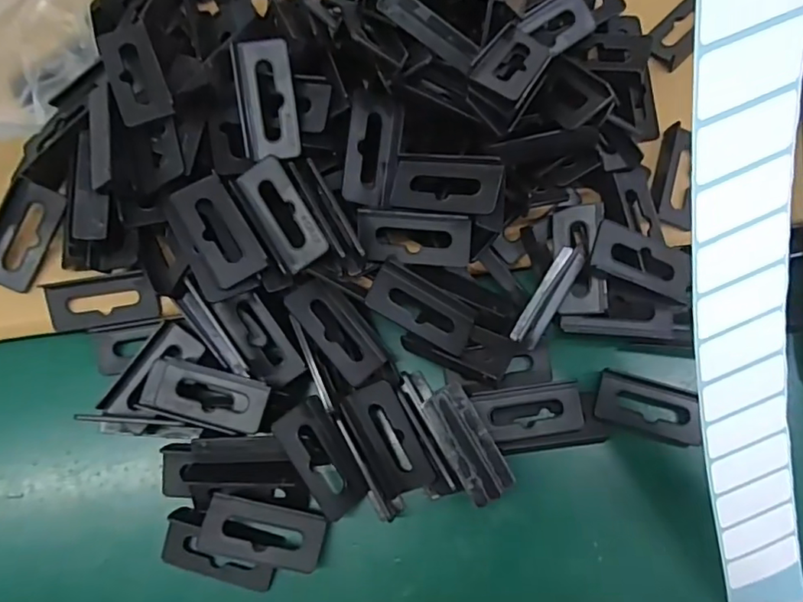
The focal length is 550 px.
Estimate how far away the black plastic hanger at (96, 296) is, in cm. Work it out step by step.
Edge pixels: (48, 310), (157, 294)
Physical size: about 4.9 cm
Size in the image = sqrt((157 - 48)^2 + (310 - 294)^2) = 110 px
Depth = focal length * physical size / size in the image = 550 * 4.9 / 110 = 24.5 cm
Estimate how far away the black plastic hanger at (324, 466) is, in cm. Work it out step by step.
Edge pixels: (292, 408), (354, 508)
Physical size: about 4.8 cm
Size in the image = sqrt((354 - 292)^2 + (508 - 408)^2) = 118 px
Depth = focal length * physical size / size in the image = 550 * 4.8 / 118 = 22.4 cm
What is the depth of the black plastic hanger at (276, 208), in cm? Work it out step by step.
Edge pixels: (250, 167), (310, 264)
Physical size: about 4.8 cm
Size in the image = sqrt((310 - 250)^2 + (264 - 167)^2) = 114 px
Depth = focal length * physical size / size in the image = 550 * 4.8 / 114 = 23.2 cm
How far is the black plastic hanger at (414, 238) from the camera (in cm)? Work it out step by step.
Edge pixels: (357, 234), (471, 242)
Physical size: about 4.7 cm
Size in the image = sqrt((471 - 357)^2 + (242 - 234)^2) = 114 px
Depth = focal length * physical size / size in the image = 550 * 4.7 / 114 = 22.7 cm
